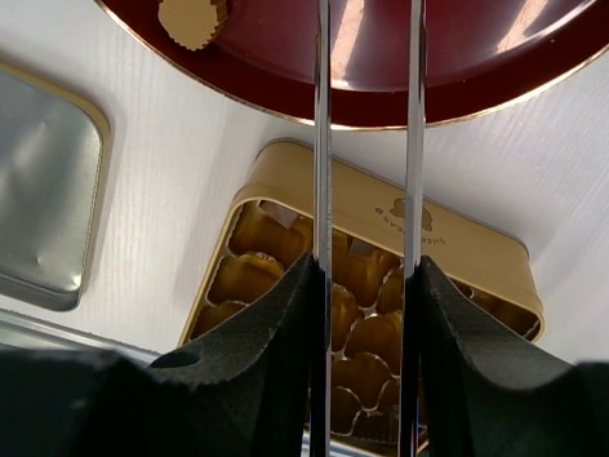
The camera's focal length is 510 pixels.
### Moving the tan round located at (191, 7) away from the photo's centre by pushing: which side is the pusher on, right or left?
right

### If the camera were level and pointing due north, would the tan round be toward the east or west?
west

